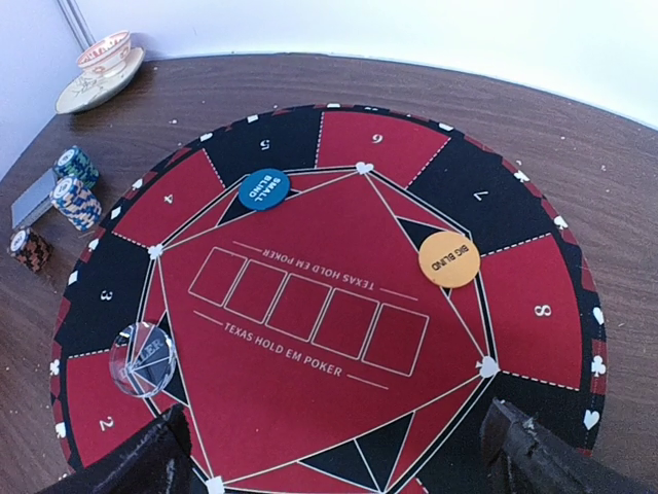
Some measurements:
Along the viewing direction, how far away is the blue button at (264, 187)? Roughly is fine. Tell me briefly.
Maybe 31 centimetres.
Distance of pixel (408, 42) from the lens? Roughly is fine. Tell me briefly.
About 42 centimetres.
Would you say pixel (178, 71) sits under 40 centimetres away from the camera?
No
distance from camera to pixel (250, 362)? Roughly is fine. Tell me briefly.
I'd say 23 centimetres.
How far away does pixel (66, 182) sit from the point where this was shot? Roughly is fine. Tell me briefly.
It's roughly 29 centimetres from the lens.
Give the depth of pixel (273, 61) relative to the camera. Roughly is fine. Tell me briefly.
Around 46 centimetres.
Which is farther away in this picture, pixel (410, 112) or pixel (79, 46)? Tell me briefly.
pixel (79, 46)
